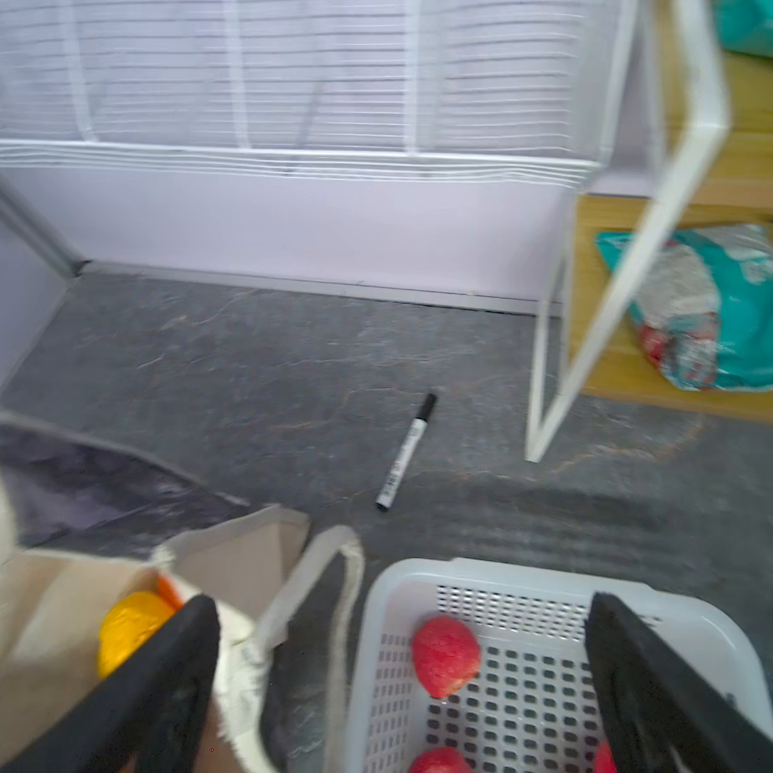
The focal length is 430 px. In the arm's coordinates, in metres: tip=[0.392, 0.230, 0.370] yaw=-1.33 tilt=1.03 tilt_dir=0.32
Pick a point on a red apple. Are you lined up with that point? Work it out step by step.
Red apple: pixel (445, 656)
Spot straight below the gripper: (446, 650)
Gap right in the image ≈ -0.001 m
Gap up in the image ≈ -0.003 m
Image right, in the arm's axes = (cos(yaw), sin(yaw)) = (cos(-1.33), sin(-1.33)) = (0.238, -0.971)
Image up, in the arm's axes = (-sin(yaw), cos(yaw)) = (0.971, 0.238)
Move = gap right × image right + gap up × image up = -0.001 × (0.238, -0.971) + (-0.003) × (0.971, 0.238) = (-0.003, 0.000) m
Target = tip + move = (0.392, 0.230) + (-0.003, 0.000) = (0.389, 0.230) m
Distance to move = √((-0.003)² + 0.000²) = 0.003 m
Lined up (within 0.02 m)? 0.003 < 0.02, so yes
